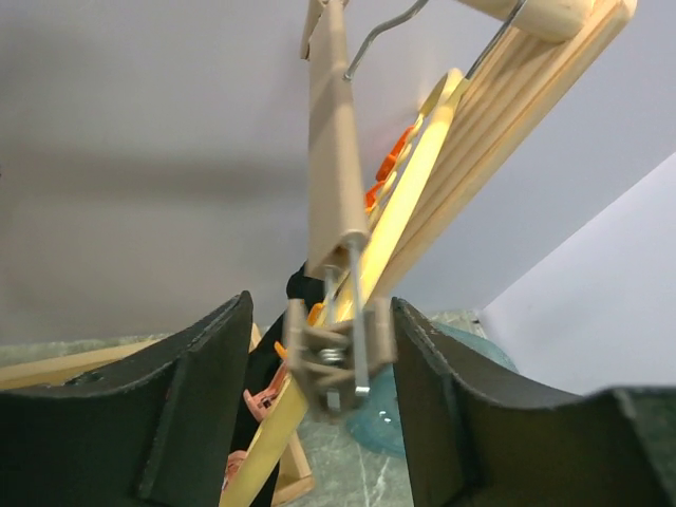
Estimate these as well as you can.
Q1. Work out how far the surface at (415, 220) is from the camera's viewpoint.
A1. Depth: 294 mm.

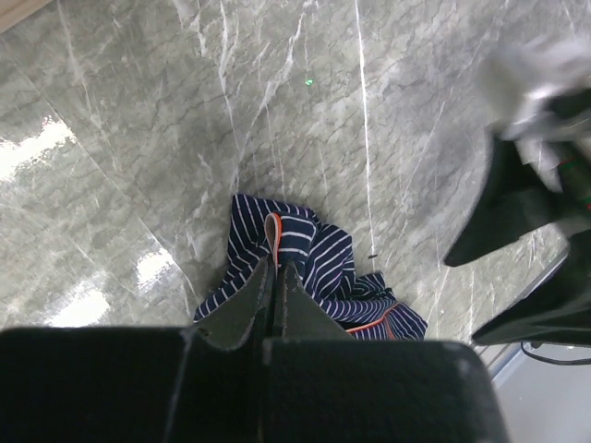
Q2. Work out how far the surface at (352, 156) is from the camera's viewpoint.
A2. Depth: 280 mm.

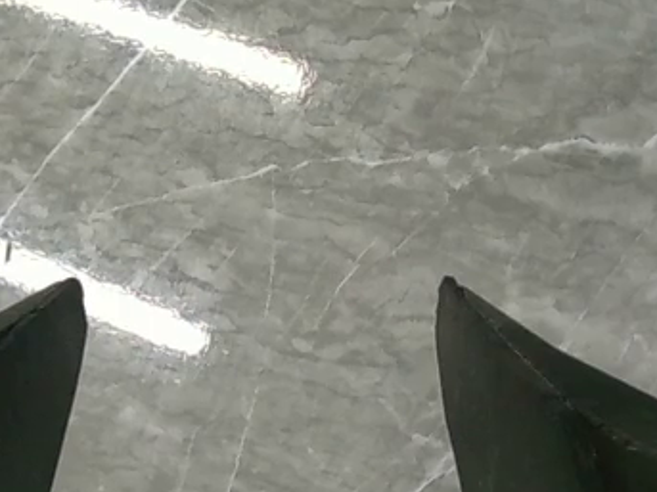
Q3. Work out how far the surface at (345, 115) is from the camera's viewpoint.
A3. Depth: 335 mm.

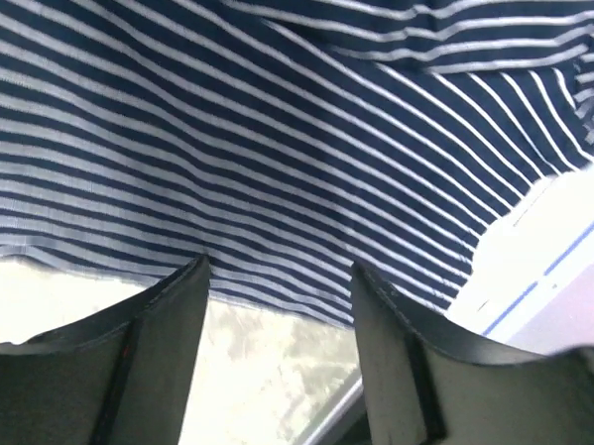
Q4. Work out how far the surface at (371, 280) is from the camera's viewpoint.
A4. Depth: 118 mm.

